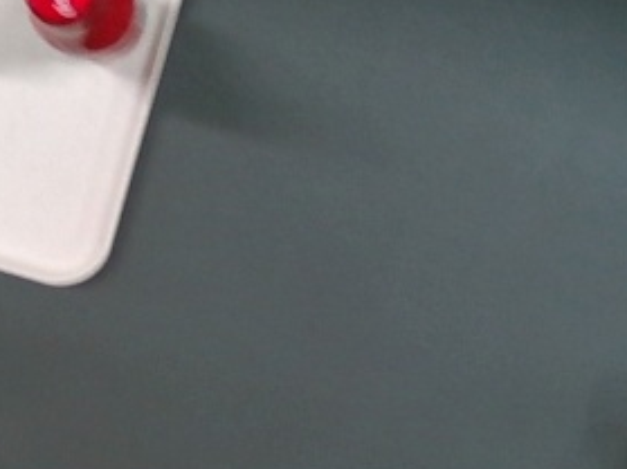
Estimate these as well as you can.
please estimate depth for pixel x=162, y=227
Approx. 21.6 inches.
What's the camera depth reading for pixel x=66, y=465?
Approx. 22.4 inches.
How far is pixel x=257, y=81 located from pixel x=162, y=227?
Approx. 4.2 inches.
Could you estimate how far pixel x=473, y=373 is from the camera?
Approx. 23.6 inches.
